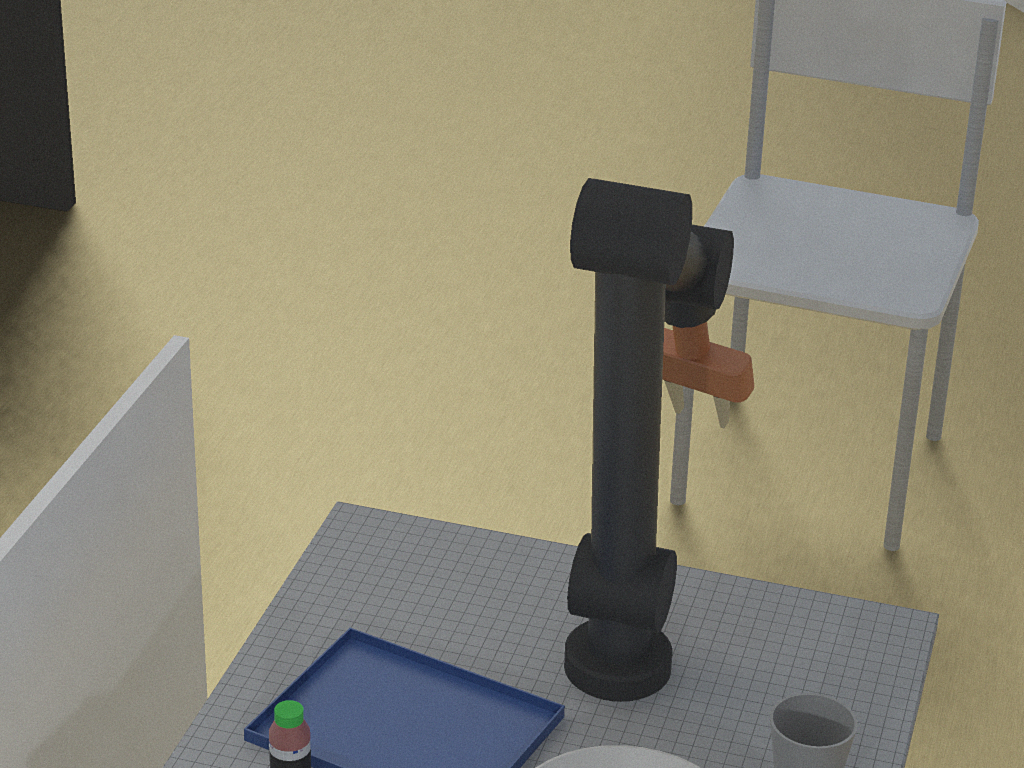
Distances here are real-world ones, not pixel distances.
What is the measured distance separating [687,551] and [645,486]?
154.9 centimetres

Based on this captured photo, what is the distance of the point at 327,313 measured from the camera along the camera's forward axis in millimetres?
4719

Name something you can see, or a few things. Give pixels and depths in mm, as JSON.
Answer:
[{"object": "bottle", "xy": [289, 737], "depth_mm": 2457}]

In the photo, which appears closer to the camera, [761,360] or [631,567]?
[631,567]

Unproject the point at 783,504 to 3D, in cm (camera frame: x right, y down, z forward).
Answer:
(47.6, 21.1, 416.9)

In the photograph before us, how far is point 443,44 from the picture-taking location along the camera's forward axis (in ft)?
19.410

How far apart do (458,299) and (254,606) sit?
1.101m

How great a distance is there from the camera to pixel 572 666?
2646mm

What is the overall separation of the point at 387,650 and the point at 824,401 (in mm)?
1939

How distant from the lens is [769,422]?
4.405m

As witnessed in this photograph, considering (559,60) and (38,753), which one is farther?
(559,60)

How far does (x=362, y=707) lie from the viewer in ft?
8.568

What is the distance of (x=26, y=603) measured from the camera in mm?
2590

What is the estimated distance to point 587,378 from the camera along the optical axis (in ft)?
14.850

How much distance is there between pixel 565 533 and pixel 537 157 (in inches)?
59.13

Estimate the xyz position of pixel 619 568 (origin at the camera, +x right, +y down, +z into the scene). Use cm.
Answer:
(11.6, 19.9, 256.7)

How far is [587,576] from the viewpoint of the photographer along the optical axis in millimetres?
2588

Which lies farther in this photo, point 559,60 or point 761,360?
point 559,60
